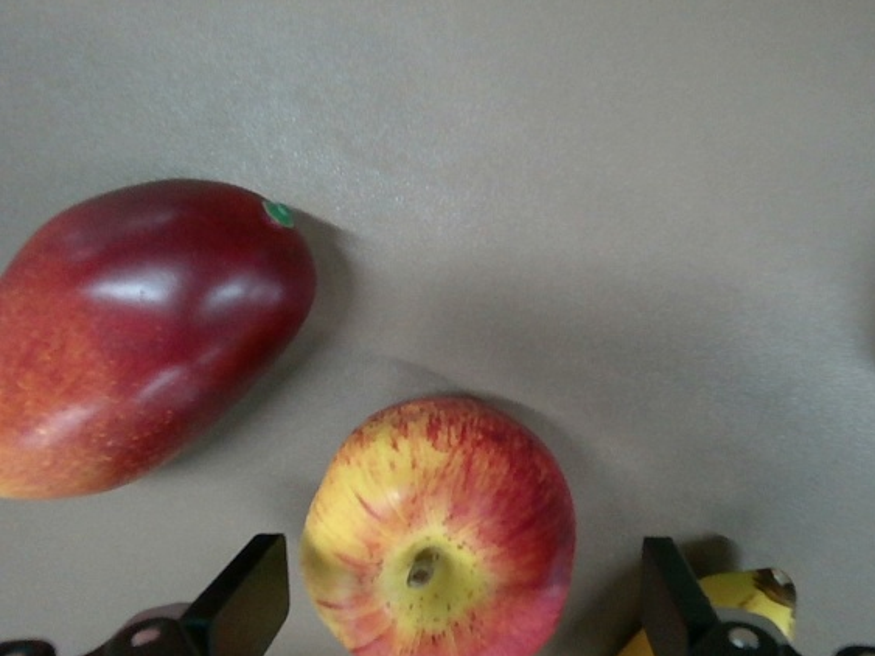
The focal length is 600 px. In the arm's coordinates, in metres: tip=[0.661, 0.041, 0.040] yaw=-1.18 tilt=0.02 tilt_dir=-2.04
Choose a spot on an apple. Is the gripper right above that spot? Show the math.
Apple: pixel (439, 540)
Going straight down, the gripper lands at: (464, 570)
Offset right in the image ≈ -0.005 m
Offset up in the image ≈ 0.017 m
Image right, in the arm's axes = (cos(yaw), sin(yaw)) = (cos(-1.18), sin(-1.18)) = (0.381, -0.925)
Image up, in the arm's axes = (-sin(yaw), cos(yaw)) = (0.925, 0.381)
Move = offset right · image right + offset up · image up = -0.005 · (0.381, -0.925) + 0.017 · (0.925, 0.381) = (0.014, 0.011) m
Goal = tip + move = (0.661, 0.041) + (0.014, 0.011) = (0.675, 0.052) m
Distance to move = √(0.014² + 0.011²) = 0.018 m
Lined up (within 0.02 m)? 0.018 < 0.02, so yes
